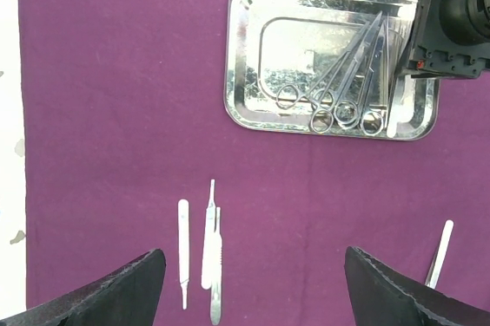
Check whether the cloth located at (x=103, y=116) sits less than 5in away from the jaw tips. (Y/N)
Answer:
N
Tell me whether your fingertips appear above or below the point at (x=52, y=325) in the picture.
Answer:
In the picture, the fingertips are above the point at (x=52, y=325).
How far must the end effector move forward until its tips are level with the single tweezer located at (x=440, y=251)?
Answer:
I'd say 142mm.
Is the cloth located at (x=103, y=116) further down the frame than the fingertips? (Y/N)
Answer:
N.
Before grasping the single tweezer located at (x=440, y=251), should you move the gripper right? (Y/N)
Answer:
Y
